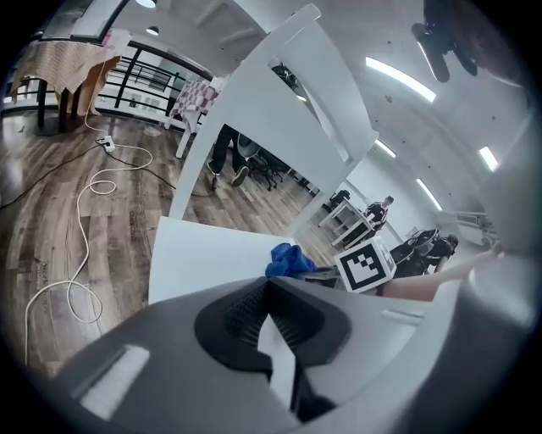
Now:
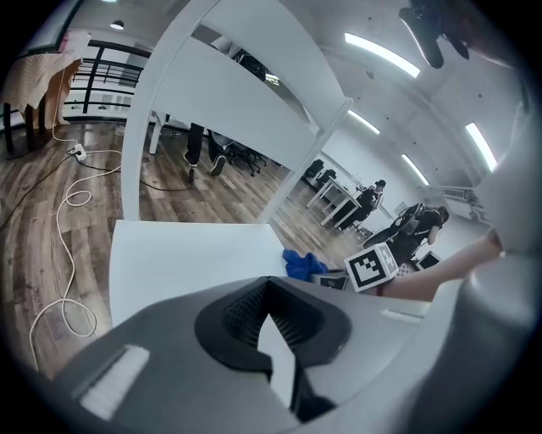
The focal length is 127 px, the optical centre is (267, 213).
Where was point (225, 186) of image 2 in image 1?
[244, 198]
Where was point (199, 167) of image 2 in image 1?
[221, 176]
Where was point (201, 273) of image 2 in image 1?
[238, 275]
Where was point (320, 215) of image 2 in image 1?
[332, 235]
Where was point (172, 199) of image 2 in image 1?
[194, 204]
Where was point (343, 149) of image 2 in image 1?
[358, 171]
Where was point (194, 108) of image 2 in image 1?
[260, 129]
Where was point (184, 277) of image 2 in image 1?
[223, 278]
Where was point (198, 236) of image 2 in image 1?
[235, 242]
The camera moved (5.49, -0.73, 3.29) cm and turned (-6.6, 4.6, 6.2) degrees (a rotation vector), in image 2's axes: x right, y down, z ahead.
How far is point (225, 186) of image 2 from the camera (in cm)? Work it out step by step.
Match in image 1: (244, 198)
Lens distortion: small
Corrected for the turn = (244, 198) rotated by (6.6, -4.6, -6.2) degrees = (230, 186)
Shift in x = 230 - 225 = 5 px, too small to triangulate
Depth ≈ 129.7 cm
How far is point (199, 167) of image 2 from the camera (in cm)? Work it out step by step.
Match in image 1: (221, 176)
Lens distortion: too large to triangulate
Depth ≈ 125.7 cm
